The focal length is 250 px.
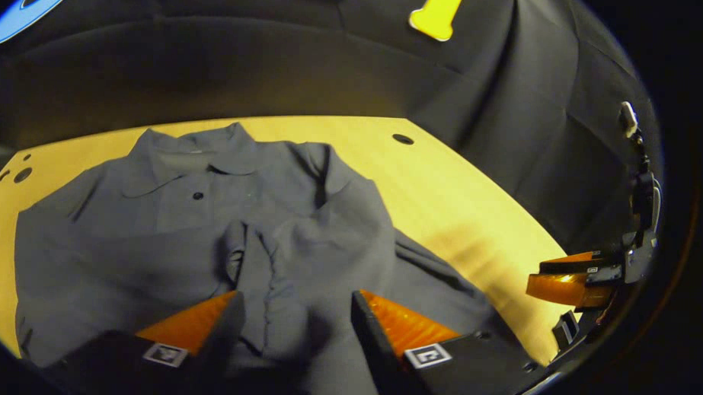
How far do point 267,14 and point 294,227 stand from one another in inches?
14.58

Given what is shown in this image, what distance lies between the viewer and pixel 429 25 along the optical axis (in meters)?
0.40

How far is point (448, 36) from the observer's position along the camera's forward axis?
1.440 feet

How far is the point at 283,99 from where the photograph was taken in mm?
439

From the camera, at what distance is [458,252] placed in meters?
0.30

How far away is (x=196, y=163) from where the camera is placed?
0.951ft

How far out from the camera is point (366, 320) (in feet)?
0.35

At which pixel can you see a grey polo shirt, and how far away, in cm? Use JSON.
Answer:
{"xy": [177, 227], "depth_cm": 21.0}

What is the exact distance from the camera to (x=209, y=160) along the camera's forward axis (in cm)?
29.7

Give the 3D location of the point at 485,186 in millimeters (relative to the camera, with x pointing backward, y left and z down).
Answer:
(-479, -298, -24)

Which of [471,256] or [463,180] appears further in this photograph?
[463,180]

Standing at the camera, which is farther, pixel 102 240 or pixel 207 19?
pixel 207 19

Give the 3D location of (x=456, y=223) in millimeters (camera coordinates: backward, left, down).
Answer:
(-346, -161, 45)

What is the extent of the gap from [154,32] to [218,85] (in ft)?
0.57

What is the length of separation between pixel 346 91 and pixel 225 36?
11.38 inches

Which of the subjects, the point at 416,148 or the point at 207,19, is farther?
the point at 416,148

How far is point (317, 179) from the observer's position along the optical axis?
1.064ft

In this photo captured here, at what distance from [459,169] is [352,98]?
0.30 m

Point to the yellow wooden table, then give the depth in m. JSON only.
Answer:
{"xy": [459, 198], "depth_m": 0.404}
